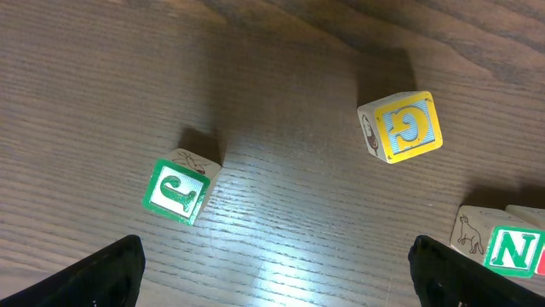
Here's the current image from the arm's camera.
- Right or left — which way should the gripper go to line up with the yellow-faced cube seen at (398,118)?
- Right.
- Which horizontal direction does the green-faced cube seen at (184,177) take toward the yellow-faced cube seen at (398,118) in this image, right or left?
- Right.
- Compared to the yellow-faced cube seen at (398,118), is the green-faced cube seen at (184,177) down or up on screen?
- Down.
